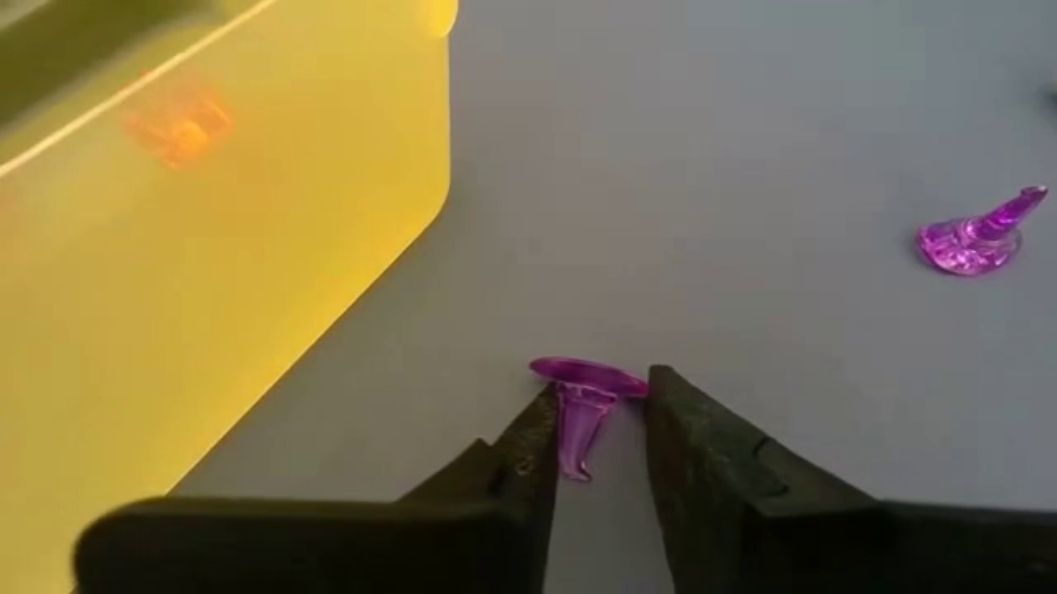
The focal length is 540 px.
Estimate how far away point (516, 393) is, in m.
0.11
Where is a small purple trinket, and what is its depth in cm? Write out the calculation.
Location: (966, 246)
Edges: (982, 216), (1000, 264)
Size in the image = √((1000 − 982)² + (264 − 216)²) = 51 px
Actual size ≈ 1.2 cm
Depth = focal length × actual size ÷ size in the image = 540 × 1.2 ÷ 51 = 12.7 cm
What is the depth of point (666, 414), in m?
0.09
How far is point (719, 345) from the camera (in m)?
0.11
